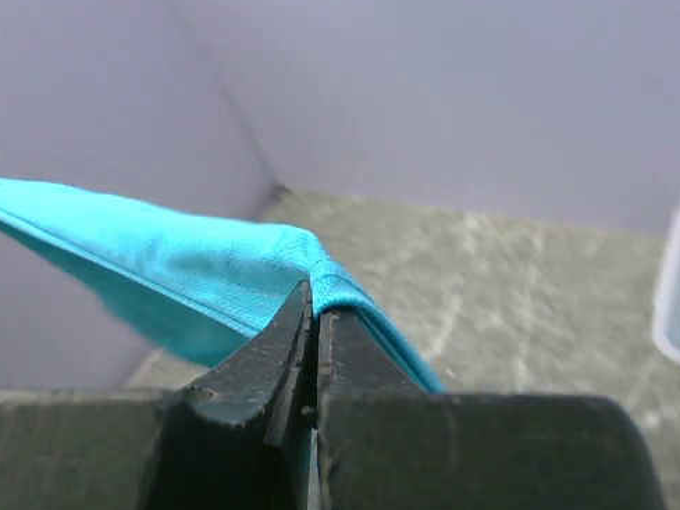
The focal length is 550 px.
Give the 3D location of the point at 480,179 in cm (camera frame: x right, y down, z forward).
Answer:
(22.0, -11.8, 85.4)

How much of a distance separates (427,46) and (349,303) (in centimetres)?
67.5

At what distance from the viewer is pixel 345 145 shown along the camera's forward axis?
964mm

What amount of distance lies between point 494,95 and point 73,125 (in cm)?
62.4

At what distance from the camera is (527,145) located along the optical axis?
0.76 m

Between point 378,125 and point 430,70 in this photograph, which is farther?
point 378,125

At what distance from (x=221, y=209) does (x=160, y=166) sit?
0.17 m

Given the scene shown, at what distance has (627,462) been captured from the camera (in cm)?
3.2

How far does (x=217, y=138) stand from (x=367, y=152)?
0.31 meters

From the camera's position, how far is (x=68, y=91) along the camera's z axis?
810 millimetres

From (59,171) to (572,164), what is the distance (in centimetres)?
74.8

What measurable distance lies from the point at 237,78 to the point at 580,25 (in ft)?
1.98

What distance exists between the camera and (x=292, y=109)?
96.6 centimetres

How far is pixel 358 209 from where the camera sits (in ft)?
3.35

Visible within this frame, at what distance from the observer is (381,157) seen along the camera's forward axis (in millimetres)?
938

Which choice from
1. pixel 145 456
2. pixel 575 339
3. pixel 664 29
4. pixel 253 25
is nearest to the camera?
pixel 145 456

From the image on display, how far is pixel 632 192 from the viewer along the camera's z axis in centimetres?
72.2

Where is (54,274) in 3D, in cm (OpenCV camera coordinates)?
(-44.0, 3.0, 84.3)

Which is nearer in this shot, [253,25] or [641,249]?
[641,249]

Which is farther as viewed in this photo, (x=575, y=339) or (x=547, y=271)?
(x=547, y=271)

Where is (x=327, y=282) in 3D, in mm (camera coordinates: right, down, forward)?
(-3, 7, 138)

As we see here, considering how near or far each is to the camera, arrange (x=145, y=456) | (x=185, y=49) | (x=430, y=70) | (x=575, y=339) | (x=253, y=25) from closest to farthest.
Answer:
(x=145, y=456)
(x=575, y=339)
(x=430, y=70)
(x=253, y=25)
(x=185, y=49)

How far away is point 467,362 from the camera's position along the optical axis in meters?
0.73
